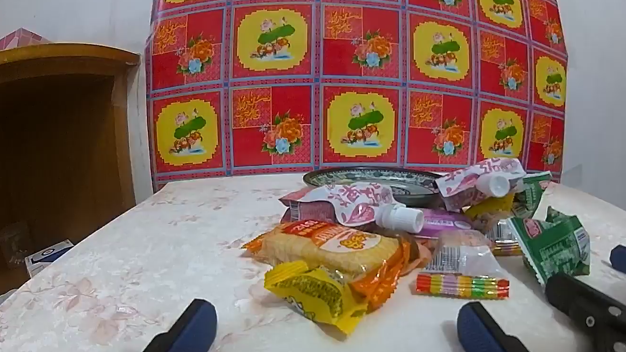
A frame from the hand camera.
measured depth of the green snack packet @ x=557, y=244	5 inches
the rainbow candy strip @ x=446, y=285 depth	5 inches
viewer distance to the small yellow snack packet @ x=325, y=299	5 inches
